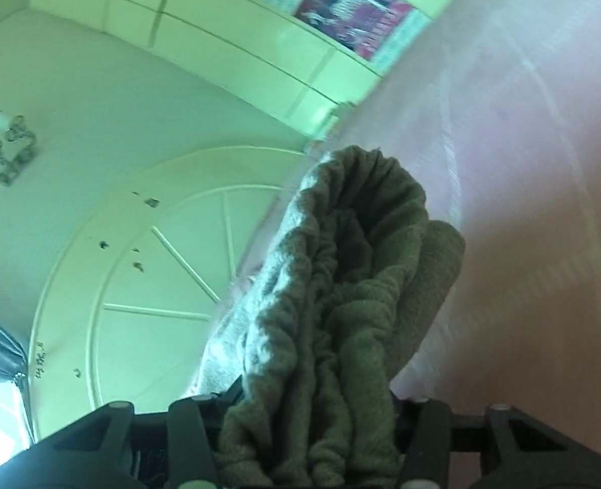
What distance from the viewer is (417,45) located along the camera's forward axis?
1.022 metres

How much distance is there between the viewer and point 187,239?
1457mm

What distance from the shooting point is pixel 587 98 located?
248mm

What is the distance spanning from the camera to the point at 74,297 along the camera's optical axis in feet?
3.677

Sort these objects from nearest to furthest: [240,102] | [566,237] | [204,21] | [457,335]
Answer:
[566,237]
[457,335]
[204,21]
[240,102]

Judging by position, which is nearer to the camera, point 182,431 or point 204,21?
point 182,431

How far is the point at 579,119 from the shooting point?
0.251 m

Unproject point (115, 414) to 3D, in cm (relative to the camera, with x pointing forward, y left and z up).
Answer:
(7.9, 4.6, -4.0)

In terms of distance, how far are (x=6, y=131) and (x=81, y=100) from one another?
468mm

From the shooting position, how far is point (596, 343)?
0.154 metres

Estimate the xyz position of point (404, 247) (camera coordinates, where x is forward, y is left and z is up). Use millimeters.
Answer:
(136, -38, 0)

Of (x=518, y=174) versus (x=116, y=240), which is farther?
(x=116, y=240)

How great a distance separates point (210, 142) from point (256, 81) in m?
0.490

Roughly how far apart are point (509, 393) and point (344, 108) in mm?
1892

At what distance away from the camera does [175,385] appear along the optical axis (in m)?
1.158

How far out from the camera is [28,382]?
87.1cm

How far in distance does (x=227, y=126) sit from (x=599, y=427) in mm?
2009

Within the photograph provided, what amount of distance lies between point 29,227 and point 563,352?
1.564 m

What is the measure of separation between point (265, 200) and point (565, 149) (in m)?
1.535

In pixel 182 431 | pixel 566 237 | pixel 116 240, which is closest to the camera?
pixel 182 431

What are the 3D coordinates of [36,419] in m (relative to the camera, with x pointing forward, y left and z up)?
(0.831, 0.787, -0.477)

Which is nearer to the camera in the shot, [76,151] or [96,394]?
[96,394]

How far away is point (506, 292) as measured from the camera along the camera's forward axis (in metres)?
0.244
